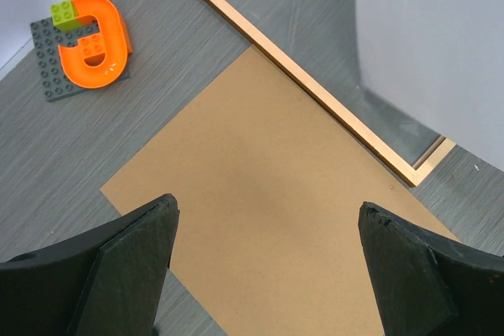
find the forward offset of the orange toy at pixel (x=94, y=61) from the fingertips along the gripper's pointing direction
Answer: 0.314 m
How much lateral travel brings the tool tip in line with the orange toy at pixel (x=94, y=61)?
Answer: 0.254 m to the left
